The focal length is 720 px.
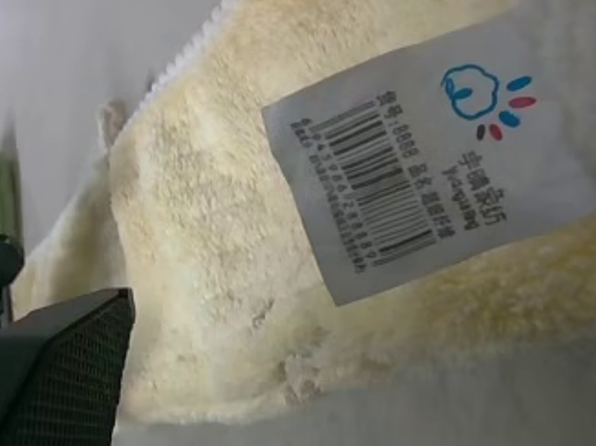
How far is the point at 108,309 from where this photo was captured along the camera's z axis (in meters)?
0.10

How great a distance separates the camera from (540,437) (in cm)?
11.8

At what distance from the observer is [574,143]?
0.279 feet

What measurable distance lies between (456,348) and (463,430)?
30 millimetres

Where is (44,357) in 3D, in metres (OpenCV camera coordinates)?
(-0.026, 0.014, 0.074)

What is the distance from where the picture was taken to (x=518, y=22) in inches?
3.40

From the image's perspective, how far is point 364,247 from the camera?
0.09 metres

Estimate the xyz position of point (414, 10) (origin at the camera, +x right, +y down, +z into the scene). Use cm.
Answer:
(1.8, -3.2, 10.9)

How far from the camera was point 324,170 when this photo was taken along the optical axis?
93 mm

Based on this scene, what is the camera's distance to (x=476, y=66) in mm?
85

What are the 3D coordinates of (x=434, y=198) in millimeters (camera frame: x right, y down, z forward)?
(16, -3, 86)

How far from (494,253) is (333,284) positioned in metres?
0.02

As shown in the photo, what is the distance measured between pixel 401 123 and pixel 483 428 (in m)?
0.07

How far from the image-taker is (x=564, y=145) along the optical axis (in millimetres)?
85

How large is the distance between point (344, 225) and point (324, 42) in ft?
0.16

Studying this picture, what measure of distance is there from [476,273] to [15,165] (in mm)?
533

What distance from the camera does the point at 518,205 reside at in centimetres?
8.3
